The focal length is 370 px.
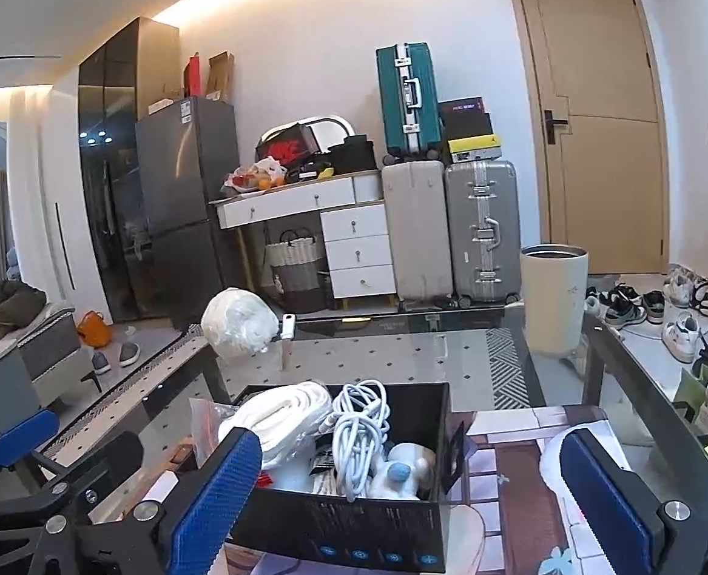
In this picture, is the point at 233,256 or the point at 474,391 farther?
the point at 233,256

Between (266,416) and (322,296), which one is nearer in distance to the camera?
(266,416)

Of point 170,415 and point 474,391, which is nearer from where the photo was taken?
point 474,391

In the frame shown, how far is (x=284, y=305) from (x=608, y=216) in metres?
2.092

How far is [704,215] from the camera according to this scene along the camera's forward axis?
138.5cm

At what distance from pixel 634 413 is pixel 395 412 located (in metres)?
0.234

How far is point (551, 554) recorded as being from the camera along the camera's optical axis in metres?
0.162

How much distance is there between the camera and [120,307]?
261.0cm

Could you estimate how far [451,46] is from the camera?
1.860m

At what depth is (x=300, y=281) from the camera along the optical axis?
2.109 metres

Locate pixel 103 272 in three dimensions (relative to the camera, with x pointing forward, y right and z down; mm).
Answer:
(2546, -2065, -183)

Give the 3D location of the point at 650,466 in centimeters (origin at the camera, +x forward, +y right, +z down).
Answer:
(19.9, 23.1, 13.8)

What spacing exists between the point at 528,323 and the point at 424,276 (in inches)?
56.96

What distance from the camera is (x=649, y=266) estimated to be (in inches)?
74.24

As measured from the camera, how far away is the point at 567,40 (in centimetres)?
163.2

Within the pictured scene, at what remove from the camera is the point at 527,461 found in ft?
0.823

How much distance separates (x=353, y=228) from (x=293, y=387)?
165.8 centimetres

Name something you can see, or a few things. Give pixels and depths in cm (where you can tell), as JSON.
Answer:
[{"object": "strap roll", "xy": [288, 416], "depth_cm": 24.2}, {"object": "cable", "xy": [361, 438]}]
